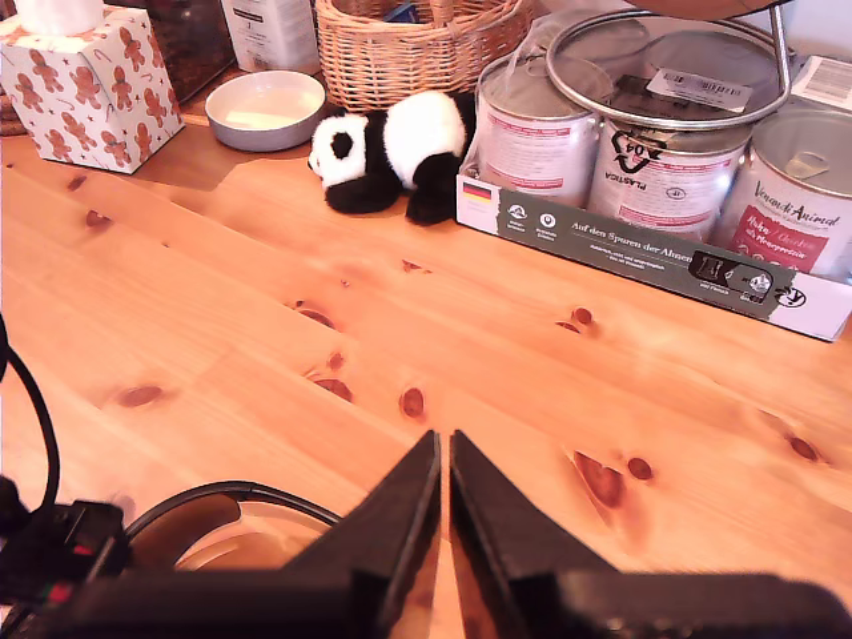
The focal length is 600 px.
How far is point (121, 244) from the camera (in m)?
0.532
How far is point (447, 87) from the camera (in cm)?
57.7
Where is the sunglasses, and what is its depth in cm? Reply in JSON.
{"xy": [240, 487], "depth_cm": 36.6}
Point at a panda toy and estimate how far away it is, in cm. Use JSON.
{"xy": [393, 145], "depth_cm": 54.1}
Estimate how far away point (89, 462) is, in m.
0.386
